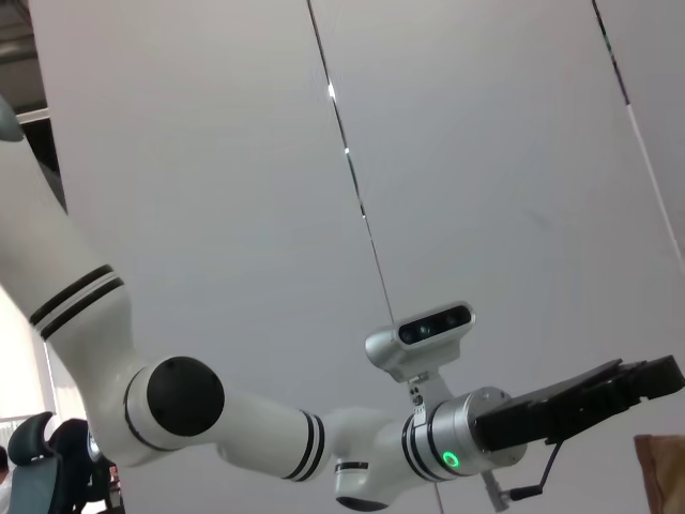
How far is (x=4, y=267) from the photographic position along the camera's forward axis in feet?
1.610

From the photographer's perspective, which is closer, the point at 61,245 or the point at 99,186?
the point at 61,245

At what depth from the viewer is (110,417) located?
19.71 inches

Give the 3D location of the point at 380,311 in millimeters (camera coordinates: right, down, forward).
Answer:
(41, 70, 864)

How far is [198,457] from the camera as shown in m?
0.850

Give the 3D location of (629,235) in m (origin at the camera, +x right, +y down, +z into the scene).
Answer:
(0.383, -0.032, 0.895)

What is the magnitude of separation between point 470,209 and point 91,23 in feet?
1.922

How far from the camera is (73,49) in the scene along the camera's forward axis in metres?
0.903

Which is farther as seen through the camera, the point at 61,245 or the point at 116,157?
the point at 116,157

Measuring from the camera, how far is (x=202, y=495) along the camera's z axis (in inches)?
33.20

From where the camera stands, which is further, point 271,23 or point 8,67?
point 8,67

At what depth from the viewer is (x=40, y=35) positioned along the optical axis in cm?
90.5

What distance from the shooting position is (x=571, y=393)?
462 mm

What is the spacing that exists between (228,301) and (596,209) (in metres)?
0.518

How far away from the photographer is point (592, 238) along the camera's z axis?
2.928 feet

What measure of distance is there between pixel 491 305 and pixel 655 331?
22.1 centimetres

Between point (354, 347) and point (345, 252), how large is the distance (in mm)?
128
